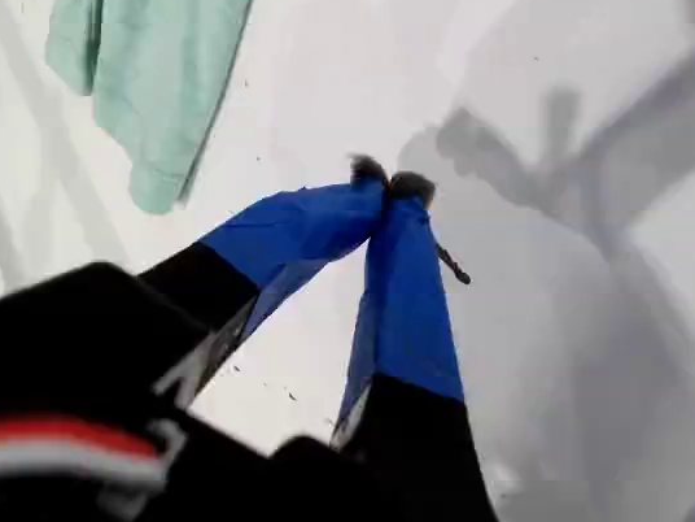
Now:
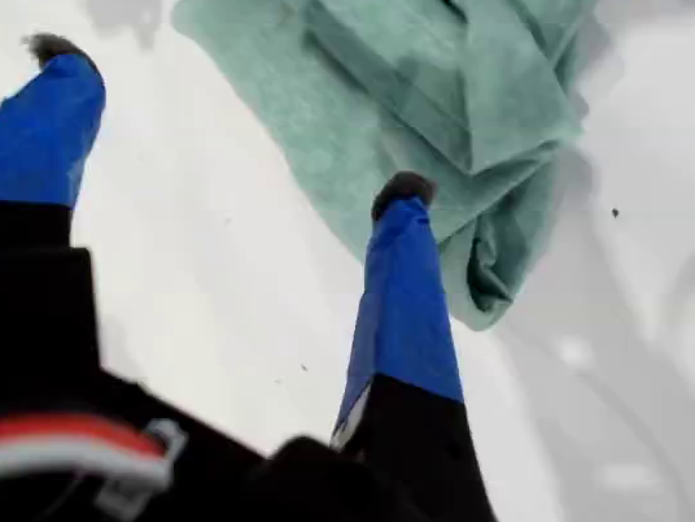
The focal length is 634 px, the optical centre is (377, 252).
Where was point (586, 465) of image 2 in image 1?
[470, 156]
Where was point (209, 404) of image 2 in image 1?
[105, 181]
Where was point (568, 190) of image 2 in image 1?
out of view
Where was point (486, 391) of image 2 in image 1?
[348, 72]
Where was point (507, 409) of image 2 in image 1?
[373, 93]
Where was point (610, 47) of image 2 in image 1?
out of view
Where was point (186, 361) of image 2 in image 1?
[81, 131]
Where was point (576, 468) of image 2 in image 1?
[457, 164]
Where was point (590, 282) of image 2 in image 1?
out of view
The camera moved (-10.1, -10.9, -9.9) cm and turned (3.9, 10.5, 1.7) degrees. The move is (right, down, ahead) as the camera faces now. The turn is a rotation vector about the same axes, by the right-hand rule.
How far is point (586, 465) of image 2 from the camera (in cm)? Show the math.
Same point in image 1: (470, 156)
Lens distortion: small
With the camera's turn undone = (470, 156) rotated by (-3.9, -10.5, -1.7) degrees = (351, 200)
Parallax in y = 200 - 465 = -265 px
Pixels from centre = 200 - 252 = -52 px
Depth = (focal length * move down - pixels from centre * move ahead) / parallax = (634 * (-10.9) - (-52) * (-9.9)) / (-265) = (-6910.6 - 514.8) / (-265) = -7425.4 / (-265) = 28.0 cm
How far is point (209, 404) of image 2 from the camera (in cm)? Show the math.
Same point in image 1: (105, 181)
Lens distortion: small
With the camera's turn undone = (105, 181) rotated by (-3.9, -10.5, -1.7) degrees = (-46, 230)
Parallax in x = -46 - 209 = -255 px
Pixels from centre = -46 - 377 = -423 px
Depth = (focal length * move right - pixels from centre * move ahead) / parallax = (634 * (-10.1) - (-423) * (-9.9)) / (-255) = (-6403.4 - 4187.7) / (-255) = -10591.1 / (-255) = 41.5 cm
